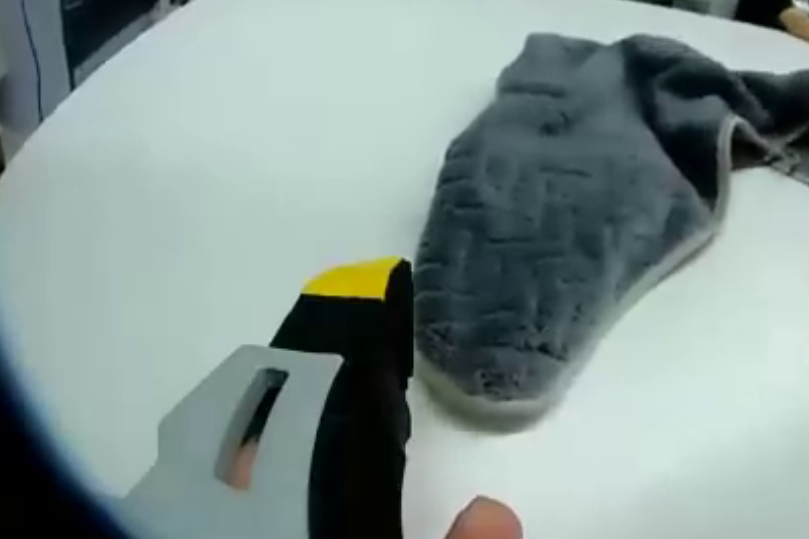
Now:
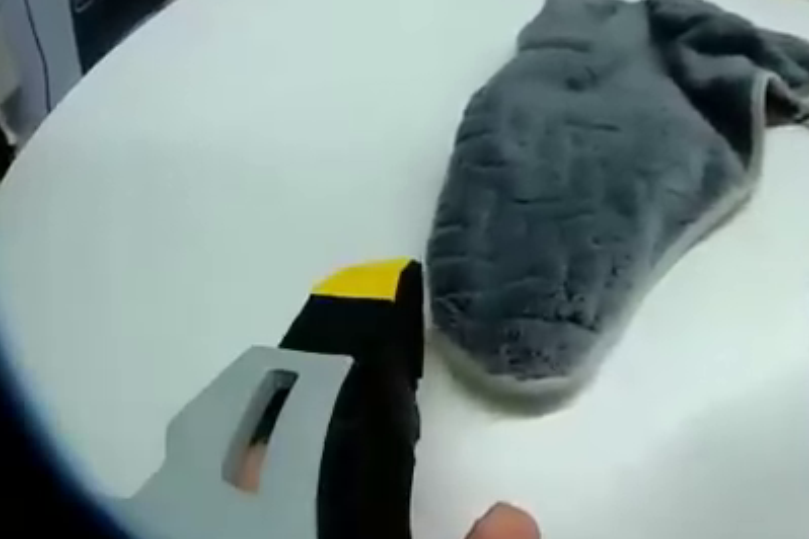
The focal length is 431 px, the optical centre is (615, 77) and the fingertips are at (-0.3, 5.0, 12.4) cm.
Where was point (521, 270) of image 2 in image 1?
[495, 304]
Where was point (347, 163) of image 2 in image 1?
[333, 196]
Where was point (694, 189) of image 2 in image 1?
[658, 232]
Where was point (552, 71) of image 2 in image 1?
[529, 117]
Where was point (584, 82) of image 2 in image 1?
[559, 127]
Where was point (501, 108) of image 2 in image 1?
[480, 153]
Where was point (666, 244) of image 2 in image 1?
[628, 284]
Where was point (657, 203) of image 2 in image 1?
[622, 247]
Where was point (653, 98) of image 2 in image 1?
[624, 143]
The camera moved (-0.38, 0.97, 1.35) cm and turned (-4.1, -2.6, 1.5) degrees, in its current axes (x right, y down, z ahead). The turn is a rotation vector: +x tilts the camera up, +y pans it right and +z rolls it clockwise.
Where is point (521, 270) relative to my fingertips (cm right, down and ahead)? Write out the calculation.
Same point in image 1: (495, 304)
Lens distortion: too large to triangulate
Depth ~ 11.8 cm
Right of the camera ~ -2.8 cm
Down from the camera ~ 5.8 cm
Offset = (right, down, depth) - fingertips = (-2.8, 5.8, 11.8) - (-0.3, 5.0, 12.4) = (-2.5, 0.8, -0.6) cm
If I closed now, would that point be between the fingertips? maybe
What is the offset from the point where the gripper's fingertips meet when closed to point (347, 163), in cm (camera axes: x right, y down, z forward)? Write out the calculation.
Same point in image 1: (333, 196)
Lens distortion: too large to triangulate
Depth ~ 18.4 cm
Right of the camera ~ -13.5 cm
Down from the camera ~ 4.3 cm
Offset = (right, down, depth) - fingertips = (-13.5, 4.3, 18.4) - (-0.3, 5.0, 12.4) = (-13.2, -0.7, 6.0) cm
If I closed now, would that point be between the fingertips? no
